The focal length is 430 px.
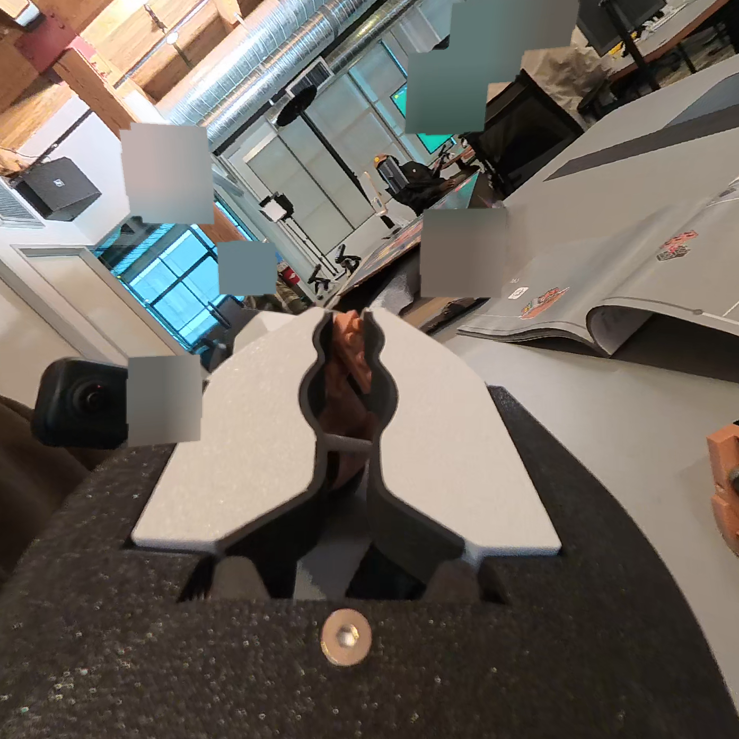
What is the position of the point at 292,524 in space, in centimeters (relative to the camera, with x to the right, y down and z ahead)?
(-1.3, 2.5, 7.2)

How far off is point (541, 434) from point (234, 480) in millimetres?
59

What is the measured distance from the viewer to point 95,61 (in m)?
2.875

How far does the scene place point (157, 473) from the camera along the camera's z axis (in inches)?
2.88

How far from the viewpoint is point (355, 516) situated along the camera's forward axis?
29.9 cm

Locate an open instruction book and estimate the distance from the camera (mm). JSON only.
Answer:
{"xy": [664, 271], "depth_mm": 210}

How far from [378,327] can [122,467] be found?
0.068 meters

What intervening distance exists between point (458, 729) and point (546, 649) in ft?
0.045

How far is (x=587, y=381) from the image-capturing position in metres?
0.251

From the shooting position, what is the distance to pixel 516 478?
0.078 m

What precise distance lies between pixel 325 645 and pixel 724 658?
13.6 centimetres

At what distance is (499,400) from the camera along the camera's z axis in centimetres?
9.5

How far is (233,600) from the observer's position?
0.181ft

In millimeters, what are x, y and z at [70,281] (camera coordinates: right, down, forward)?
(-2582, -764, 3489)

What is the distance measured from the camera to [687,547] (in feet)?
0.510
